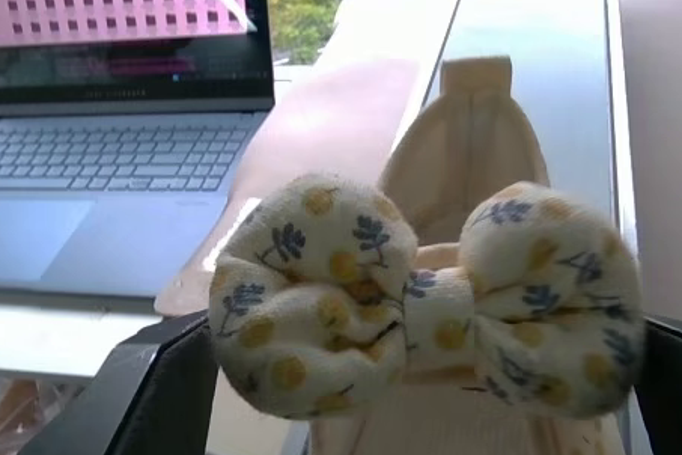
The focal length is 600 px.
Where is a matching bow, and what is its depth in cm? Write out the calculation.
Pixel: (325, 303)
Edges: (211, 296), (639, 296)
Span in the image = 639 - 211 = 428 px
True span ~ 6.4 cm
Depth = focal length * true span / span in the image = 600 * 6.4 / 428 = 9.0 cm
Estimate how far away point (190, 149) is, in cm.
45.5
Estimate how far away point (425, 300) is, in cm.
9.1
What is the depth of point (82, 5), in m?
0.470
